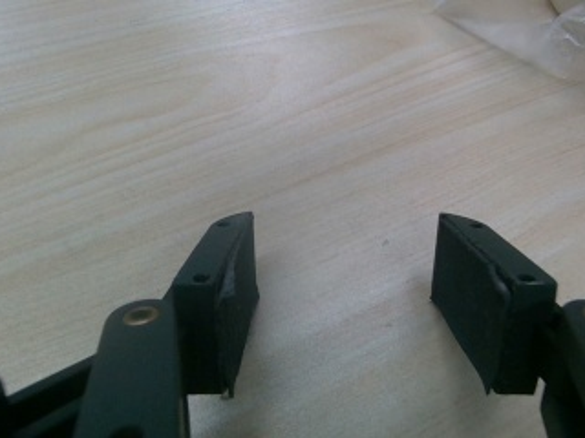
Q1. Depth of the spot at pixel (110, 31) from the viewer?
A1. roughly 17.7 centimetres

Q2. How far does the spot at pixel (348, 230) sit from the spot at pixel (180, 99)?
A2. roughly 8.4 centimetres

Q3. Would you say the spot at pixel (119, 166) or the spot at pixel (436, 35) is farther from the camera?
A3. the spot at pixel (436, 35)

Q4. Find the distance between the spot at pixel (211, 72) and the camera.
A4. roughly 16.3 centimetres

